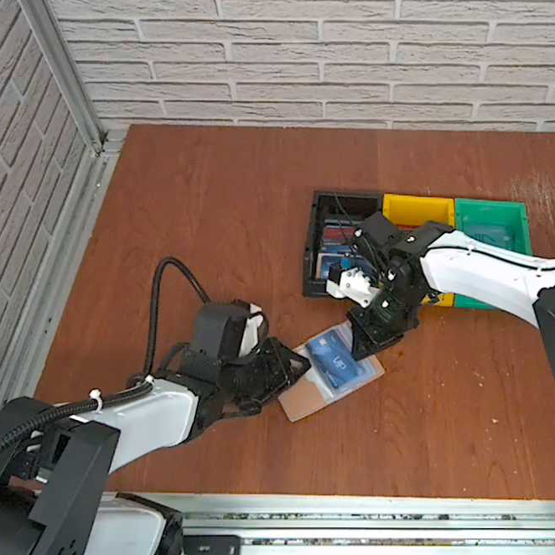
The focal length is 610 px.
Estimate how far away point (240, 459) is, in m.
0.844
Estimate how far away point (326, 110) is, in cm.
124.4
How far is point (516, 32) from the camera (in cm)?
110.6
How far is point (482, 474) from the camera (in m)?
0.835
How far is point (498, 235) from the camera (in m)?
1.071
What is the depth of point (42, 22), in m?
1.037
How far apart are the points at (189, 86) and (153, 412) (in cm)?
76.0
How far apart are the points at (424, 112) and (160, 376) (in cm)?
78.5
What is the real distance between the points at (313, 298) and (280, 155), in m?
0.351
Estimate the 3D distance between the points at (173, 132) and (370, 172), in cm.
41.6
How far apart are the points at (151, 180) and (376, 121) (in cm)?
46.2
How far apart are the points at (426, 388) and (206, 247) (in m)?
0.451
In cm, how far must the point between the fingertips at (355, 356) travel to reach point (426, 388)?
11.7
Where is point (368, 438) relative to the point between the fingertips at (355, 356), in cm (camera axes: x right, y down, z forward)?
2.0, 10.0, -6.4
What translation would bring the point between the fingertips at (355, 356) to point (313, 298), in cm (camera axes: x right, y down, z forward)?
-6.8, -7.8, 6.5
